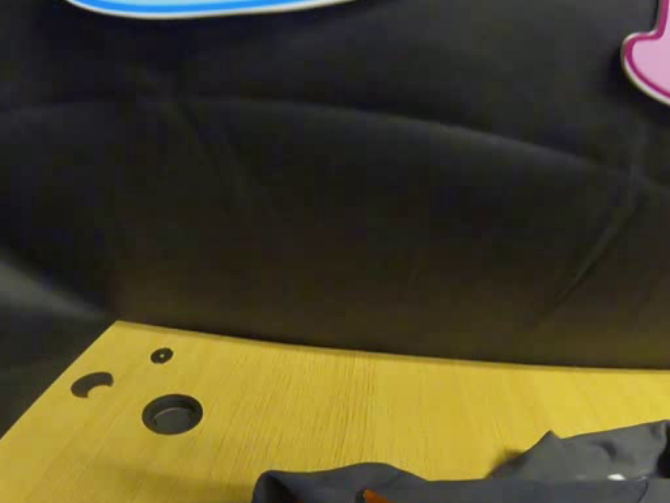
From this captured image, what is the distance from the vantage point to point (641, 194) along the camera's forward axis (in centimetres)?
25.0

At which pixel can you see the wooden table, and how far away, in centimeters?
[424,406], 33.8 centimeters

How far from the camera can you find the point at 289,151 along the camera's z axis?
27.0 cm

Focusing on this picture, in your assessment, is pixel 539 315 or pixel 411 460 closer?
pixel 411 460

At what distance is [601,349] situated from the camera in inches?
14.00

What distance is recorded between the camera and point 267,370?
0.381m

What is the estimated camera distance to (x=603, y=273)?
0.296m

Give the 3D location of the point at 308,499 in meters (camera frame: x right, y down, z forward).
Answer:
(-0.010, 0.092, 0.115)

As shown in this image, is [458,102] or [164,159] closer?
[458,102]

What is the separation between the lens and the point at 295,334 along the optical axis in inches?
15.12

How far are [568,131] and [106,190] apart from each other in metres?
0.336

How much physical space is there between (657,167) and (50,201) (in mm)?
479

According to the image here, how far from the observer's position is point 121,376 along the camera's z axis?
352 mm

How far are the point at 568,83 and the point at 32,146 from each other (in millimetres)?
390

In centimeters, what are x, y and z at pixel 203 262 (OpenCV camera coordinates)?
(-10.8, 0.8, 33.4)

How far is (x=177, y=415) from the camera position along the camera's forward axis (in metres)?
0.312

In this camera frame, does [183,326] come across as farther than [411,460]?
Yes

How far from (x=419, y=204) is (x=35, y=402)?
0.396m
